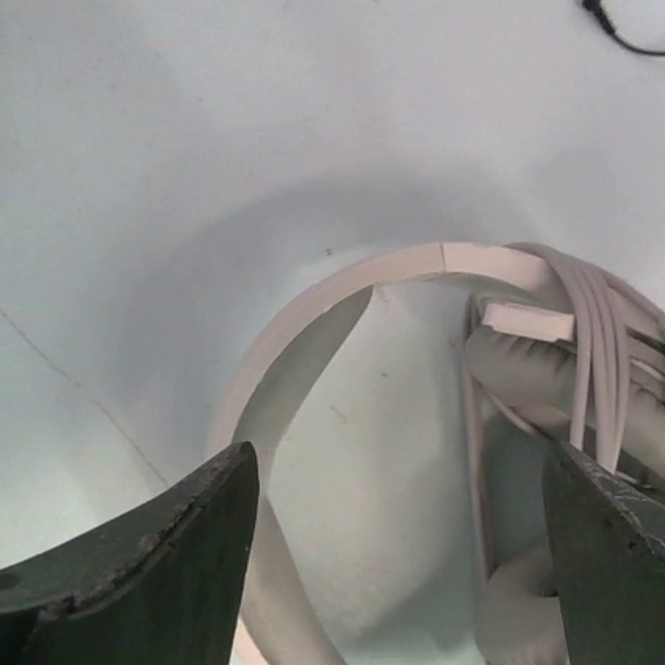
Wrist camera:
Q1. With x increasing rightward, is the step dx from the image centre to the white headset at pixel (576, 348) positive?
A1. yes

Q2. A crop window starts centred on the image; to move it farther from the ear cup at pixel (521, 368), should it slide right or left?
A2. left

